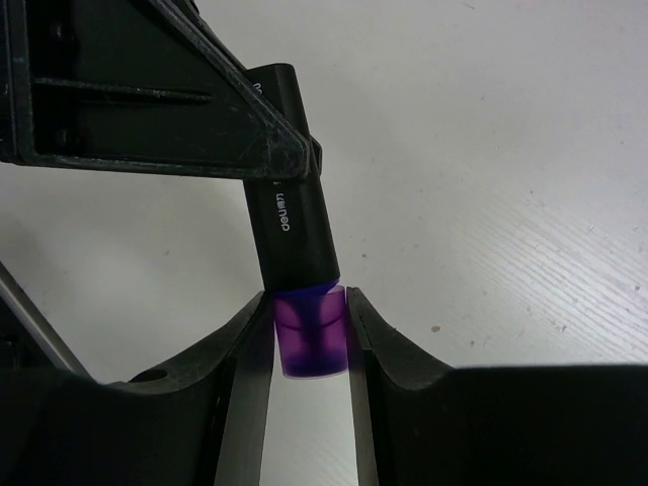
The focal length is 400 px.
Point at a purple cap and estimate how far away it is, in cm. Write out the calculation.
Location: (309, 318)
Endpoints: (308, 289), (319, 377)
Size in the image = sqrt((319 - 308)**2 + (377 - 289)**2) = 89 px
True size ~ 3.1 cm
Depth = focal length * true size / size in the image = 400 * 3.1 / 89 = 13.9 cm
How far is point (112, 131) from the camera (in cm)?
12.4
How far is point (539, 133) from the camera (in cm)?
28.1
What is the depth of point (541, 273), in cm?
26.2
